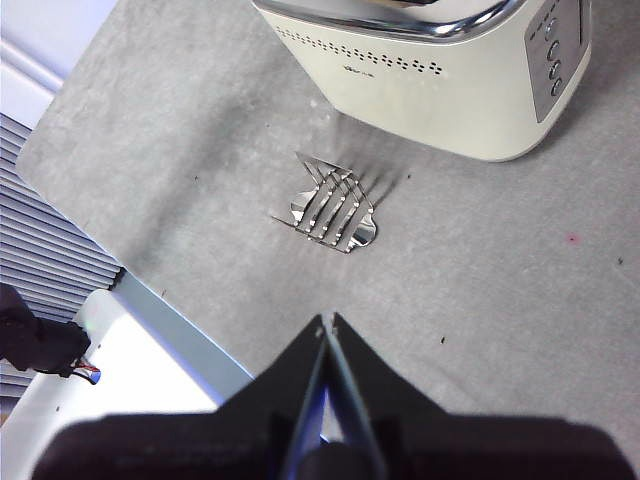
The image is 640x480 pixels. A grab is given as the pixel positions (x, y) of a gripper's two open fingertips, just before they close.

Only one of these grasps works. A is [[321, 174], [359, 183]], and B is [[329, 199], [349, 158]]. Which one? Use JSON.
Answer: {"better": "B", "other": "slips"}

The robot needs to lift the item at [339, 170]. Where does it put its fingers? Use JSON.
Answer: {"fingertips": [[332, 195], [351, 162]]}

